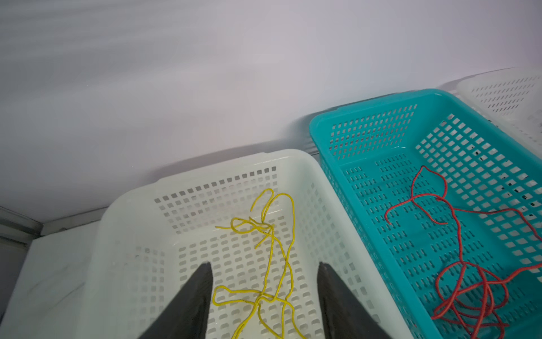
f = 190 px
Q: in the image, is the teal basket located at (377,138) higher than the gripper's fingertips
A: Yes.
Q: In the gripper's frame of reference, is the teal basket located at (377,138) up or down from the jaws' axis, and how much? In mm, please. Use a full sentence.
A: In gripper coordinates, the vertical correction needed to align with the teal basket located at (377,138) is 26 millimetres down.
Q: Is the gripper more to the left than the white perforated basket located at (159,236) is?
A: No
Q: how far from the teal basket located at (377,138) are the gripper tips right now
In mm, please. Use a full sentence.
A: The separation between the fingertips and the teal basket located at (377,138) measures 348 millimetres.
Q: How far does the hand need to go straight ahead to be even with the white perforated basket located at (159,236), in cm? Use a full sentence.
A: The white perforated basket located at (159,236) lies ahead of the gripper tips, along the gripper axis, by 14.4 centimetres.
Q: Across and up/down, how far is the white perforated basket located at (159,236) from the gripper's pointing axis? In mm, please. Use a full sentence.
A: To center the white perforated basket located at (159,236) on the tool axis, the gripper moves 151 millimetres to the left and 118 millimetres down.
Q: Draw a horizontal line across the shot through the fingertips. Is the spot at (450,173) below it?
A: No.
